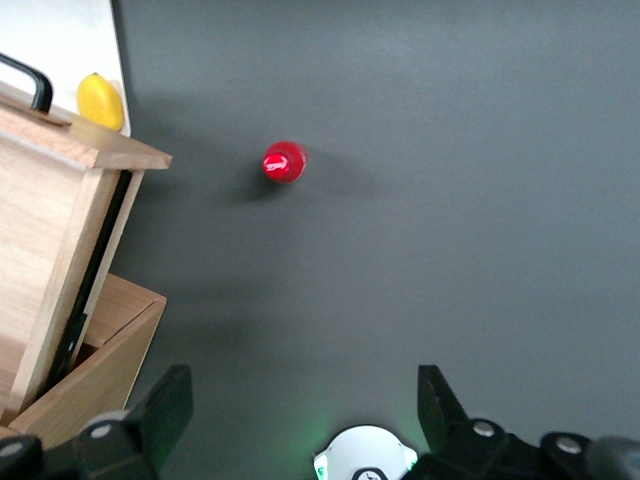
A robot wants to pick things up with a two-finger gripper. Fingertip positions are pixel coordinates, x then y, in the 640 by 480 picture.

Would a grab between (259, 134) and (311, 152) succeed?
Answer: No

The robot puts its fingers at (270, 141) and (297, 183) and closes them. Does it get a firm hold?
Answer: Yes

